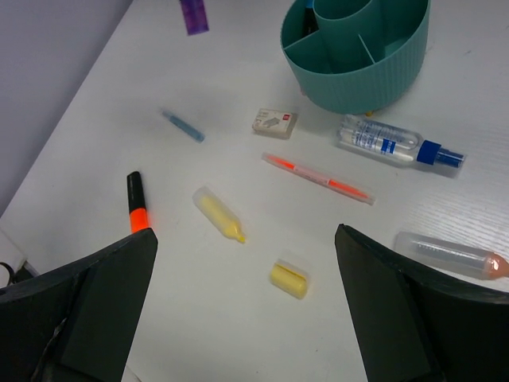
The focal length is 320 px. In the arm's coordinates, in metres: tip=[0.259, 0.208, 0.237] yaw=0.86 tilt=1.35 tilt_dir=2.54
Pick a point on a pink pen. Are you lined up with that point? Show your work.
Pink pen: at (338, 186)
Spot straight below the gripper: (338, 292)
Gap right in the image ≈ 0.014 m
Gap up in the image ≈ 0.114 m
Image right, in the arm's axes = (cos(yaw), sin(yaw)) = (cos(0.86), sin(0.86)) = (0.652, 0.758)
Image up, in the arm's axes = (-sin(yaw), cos(yaw)) = (-0.758, 0.652)
Move = gap right × image right + gap up × image up = 0.014 × (0.652, 0.758) + 0.114 × (-0.758, 0.652) = (-0.077, 0.085) m
Goal = tip + move = (0.259, 0.208) + (-0.077, 0.085) = (0.182, 0.293) m
Distance to move = √((-0.077)² + 0.085²) = 0.115 m
Lined up (within 0.02 m)? 0.115 ≥ 0.02, so no
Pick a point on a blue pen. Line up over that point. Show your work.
Blue pen: at (186, 127)
Spot straight below the gripper: (338, 292)
Gap right in the image ≈ -0.201 m
Gap up in the image ≈ 0.258 m
Image right, in the arm's axes = (cos(yaw), sin(yaw)) = (cos(0.86), sin(0.86)) = (0.652, 0.758)
Image up, in the arm's axes = (-sin(yaw), cos(yaw)) = (-0.758, 0.652)
Move = gap right × image right + gap up × image up = -0.201 × (0.652, 0.758) + 0.258 × (-0.758, 0.652) = (-0.327, 0.016) m
Goal = tip + move = (0.259, 0.208) + (-0.327, 0.016) = (-0.068, 0.224) m
Distance to move = √((-0.327)² + 0.016²) = 0.327 m
Lined up before the move (within 0.02 m)? 0.327 ≥ 0.02, so no
